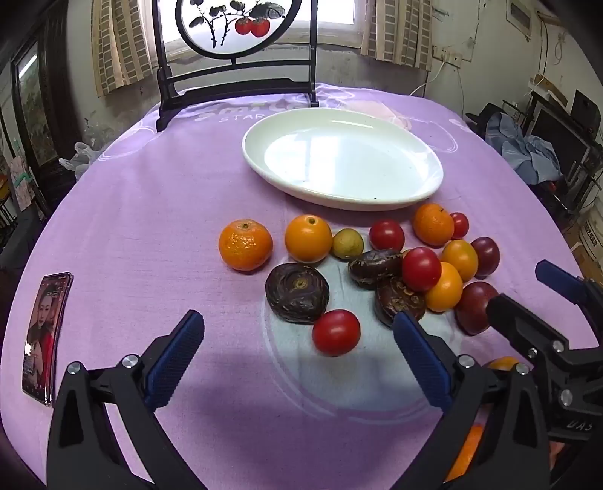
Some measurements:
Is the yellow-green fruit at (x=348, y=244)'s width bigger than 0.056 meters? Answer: No
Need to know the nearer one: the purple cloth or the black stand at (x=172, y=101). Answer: The purple cloth is closer to the camera.
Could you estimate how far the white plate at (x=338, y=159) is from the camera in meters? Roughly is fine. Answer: Roughly 0.29 meters.
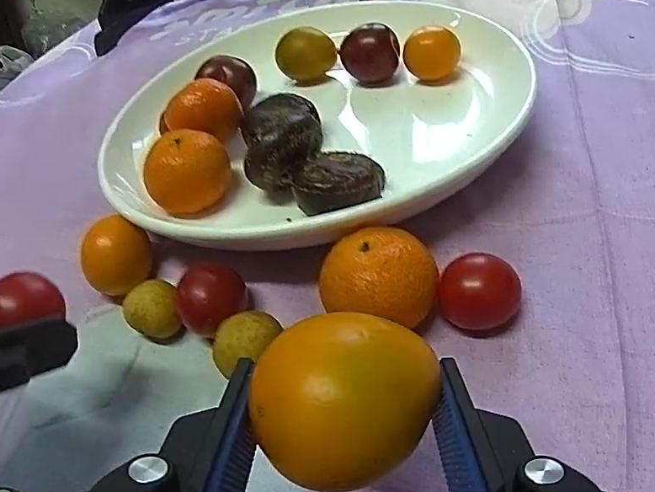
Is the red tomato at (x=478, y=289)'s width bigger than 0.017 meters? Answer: Yes
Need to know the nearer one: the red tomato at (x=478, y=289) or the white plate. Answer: The red tomato is closer to the camera.
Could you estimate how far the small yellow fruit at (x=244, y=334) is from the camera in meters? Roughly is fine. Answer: Roughly 0.18 meters.
